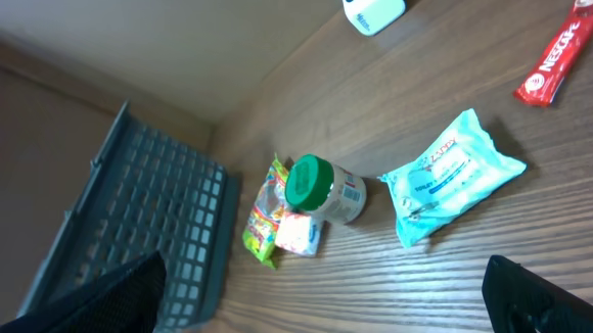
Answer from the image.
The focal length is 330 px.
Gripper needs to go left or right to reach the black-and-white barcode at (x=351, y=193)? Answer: right
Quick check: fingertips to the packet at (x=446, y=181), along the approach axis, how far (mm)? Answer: 196
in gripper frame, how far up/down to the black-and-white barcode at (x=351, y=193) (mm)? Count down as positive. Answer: 137
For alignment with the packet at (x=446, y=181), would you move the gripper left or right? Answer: right
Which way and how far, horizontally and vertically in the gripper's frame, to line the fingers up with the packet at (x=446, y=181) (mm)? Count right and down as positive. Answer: (112, 85)
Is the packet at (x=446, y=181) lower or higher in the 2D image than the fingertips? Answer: higher
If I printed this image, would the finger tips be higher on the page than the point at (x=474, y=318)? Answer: yes
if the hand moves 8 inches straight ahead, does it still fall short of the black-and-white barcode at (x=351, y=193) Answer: yes
